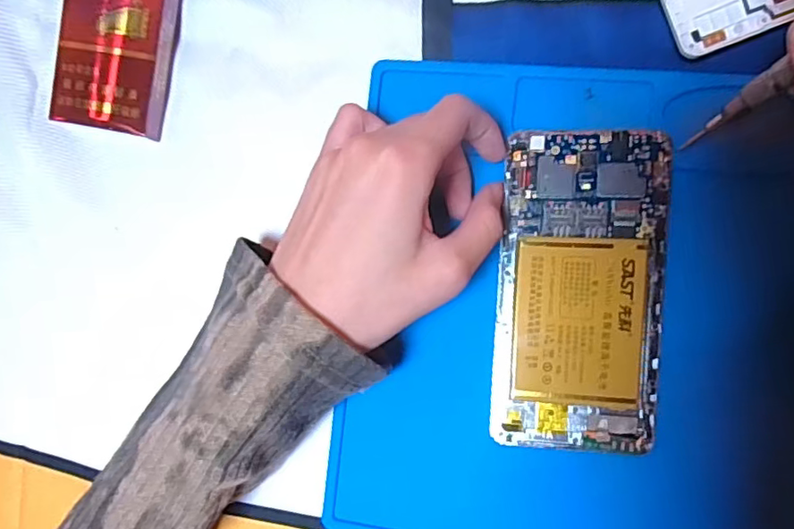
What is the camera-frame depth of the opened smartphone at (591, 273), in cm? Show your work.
Edge pixels: (593, 131), (571, 450)
Real size parallel to the image plane ≈ 14.2 cm
Size in pixels = √((593 − 571)² + (450 − 131)²) = 320 px
Focal length ≈ 560 px
Distance from the camera = focal length × real size / size in pixels = 560 × 14.2 / 320 = 24.9 cm
